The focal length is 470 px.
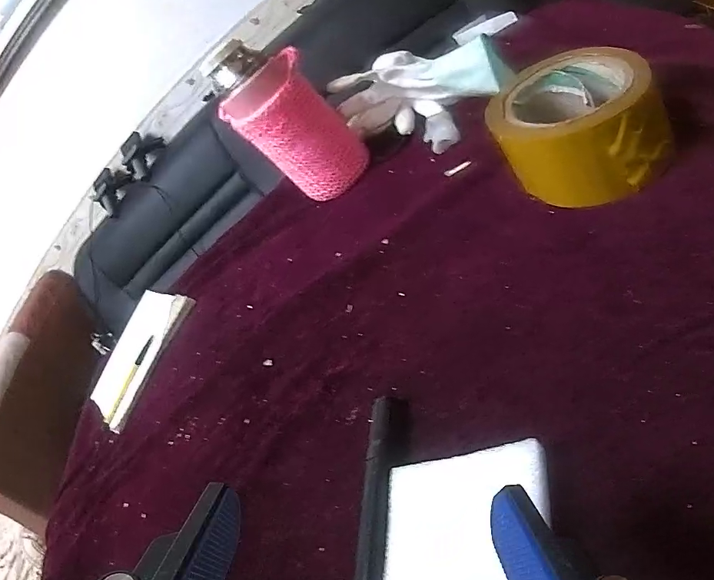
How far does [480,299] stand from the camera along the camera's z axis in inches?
10.09

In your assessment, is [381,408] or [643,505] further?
[381,408]

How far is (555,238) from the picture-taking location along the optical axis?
24.7 centimetres

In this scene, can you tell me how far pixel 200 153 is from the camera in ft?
4.445

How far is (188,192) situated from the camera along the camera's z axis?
138.6 cm

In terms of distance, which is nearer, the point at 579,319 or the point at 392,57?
the point at 579,319

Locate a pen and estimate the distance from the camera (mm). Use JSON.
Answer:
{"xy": [142, 352], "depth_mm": 564}

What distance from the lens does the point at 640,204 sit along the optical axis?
0.720 feet

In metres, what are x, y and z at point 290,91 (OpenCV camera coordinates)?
(-0.059, -0.181, 0.397)

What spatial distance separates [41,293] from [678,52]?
6.561 ft

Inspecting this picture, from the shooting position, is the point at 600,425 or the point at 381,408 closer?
the point at 600,425

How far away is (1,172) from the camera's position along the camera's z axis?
1.452m

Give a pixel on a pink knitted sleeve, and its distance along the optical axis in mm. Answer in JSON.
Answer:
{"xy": [293, 130], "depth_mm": 414}

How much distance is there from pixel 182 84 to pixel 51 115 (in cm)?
51.9

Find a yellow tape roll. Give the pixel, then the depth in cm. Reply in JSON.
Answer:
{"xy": [582, 130], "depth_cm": 21.3}

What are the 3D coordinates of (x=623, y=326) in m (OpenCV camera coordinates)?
(0.119, 0.013, 0.187)

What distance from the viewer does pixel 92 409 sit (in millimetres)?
622

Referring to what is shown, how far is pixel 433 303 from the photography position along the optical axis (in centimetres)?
27.8

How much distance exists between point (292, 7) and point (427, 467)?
60.87 inches

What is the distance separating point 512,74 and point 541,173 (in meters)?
0.175
